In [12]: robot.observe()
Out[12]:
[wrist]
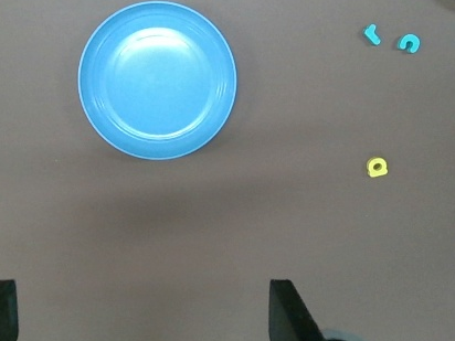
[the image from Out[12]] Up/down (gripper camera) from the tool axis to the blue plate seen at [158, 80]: up
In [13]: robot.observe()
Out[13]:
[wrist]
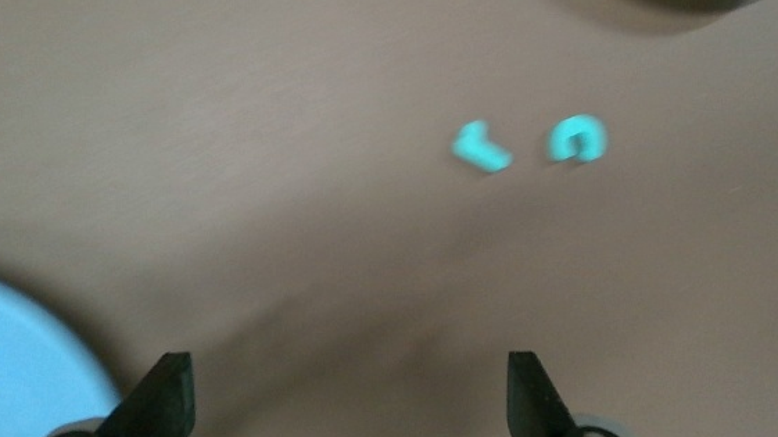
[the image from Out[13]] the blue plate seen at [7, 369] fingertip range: 15 cm
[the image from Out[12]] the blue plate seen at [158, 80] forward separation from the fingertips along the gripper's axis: 40 cm
